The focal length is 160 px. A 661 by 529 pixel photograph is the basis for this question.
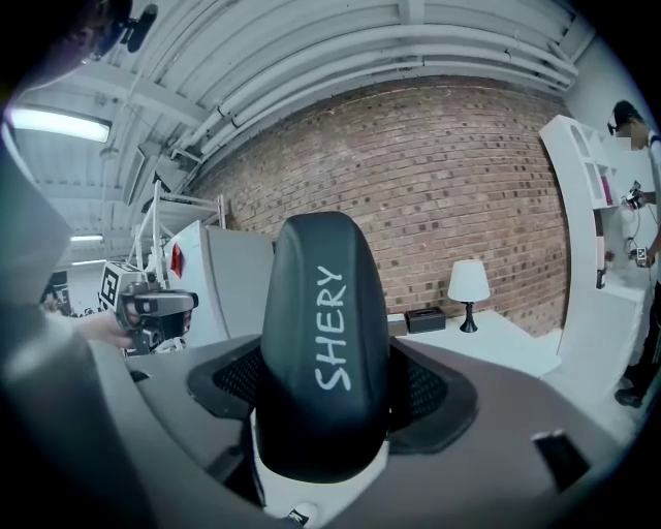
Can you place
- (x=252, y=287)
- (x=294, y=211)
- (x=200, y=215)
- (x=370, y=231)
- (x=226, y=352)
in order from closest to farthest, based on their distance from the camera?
(x=226, y=352) < (x=252, y=287) < (x=370, y=231) < (x=294, y=211) < (x=200, y=215)

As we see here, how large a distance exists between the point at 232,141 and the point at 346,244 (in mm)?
2058

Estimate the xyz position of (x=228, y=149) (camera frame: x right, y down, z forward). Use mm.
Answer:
(-1121, -1232, 1295)

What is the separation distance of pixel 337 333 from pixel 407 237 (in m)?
0.95

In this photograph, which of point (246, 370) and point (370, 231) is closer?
point (246, 370)

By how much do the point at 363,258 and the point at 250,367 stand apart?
0.298 ft

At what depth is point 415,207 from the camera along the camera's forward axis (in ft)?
2.78

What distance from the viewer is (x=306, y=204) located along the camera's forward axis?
41.91 inches

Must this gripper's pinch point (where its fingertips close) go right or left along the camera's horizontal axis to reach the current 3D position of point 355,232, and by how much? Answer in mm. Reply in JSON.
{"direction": "right", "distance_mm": 23}

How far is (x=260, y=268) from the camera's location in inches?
37.81

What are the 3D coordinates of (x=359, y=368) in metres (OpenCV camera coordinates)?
(0.014, 0.051, 0.066)

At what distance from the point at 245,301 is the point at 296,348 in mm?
886

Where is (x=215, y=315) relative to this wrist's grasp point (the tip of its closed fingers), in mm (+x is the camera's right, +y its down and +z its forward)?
(-529, 194, 495)

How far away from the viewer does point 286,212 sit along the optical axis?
112.1 centimetres

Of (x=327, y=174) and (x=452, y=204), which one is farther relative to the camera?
(x=327, y=174)

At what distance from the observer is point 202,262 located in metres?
0.59

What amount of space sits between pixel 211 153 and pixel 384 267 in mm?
1927

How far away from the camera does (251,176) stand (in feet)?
3.97

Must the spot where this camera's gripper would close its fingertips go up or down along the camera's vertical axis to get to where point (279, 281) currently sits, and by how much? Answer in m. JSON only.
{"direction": "up", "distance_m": 0.042}

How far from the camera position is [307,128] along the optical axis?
3.321 feet

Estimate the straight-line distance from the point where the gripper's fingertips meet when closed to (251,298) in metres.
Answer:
0.88

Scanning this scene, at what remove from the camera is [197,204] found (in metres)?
1.17

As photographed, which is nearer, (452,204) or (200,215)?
(452,204)

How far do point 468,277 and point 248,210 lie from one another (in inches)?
63.47

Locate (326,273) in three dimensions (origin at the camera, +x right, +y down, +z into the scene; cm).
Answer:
(-0.3, 0.6, 8.4)

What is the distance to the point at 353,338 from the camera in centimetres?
7.0

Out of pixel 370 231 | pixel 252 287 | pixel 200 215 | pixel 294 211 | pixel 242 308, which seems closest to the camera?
pixel 242 308
